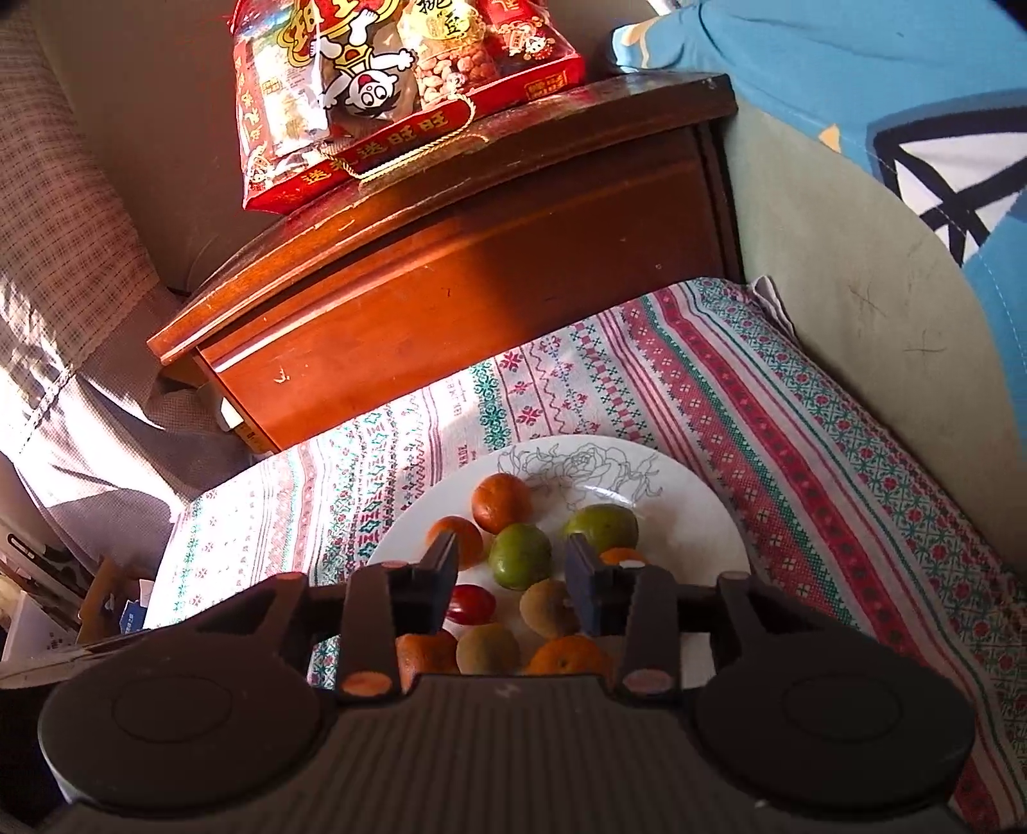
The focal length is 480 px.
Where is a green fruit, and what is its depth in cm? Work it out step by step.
Pixel: (522, 554)
Edge pixels: (519, 523), (519, 590)
Apparent span = 590 - 523 = 67 px
Actual span ≈ 3.3 cm
Depth = focal length × actual span / apparent span = 480 × 3.3 / 67 = 23.6 cm
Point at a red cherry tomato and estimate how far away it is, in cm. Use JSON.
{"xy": [472, 606], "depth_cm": 21.6}
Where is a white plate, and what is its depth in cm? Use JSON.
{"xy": [686, 531], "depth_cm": 21.2}
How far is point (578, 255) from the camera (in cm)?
32.7
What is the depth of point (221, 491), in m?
0.401
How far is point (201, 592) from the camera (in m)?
0.332
